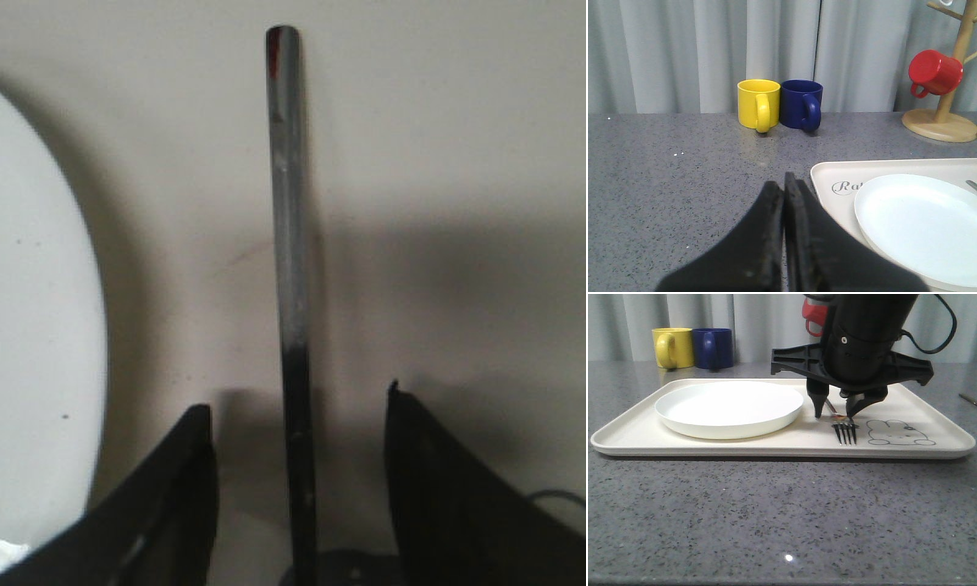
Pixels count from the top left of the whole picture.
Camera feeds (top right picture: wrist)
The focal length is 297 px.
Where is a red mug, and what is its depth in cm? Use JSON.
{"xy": [935, 72], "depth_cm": 53.2}
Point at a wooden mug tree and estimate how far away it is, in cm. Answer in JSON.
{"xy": [946, 116], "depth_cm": 63.8}
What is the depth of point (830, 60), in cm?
64.9
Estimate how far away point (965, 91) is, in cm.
73.6
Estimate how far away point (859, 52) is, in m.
0.663
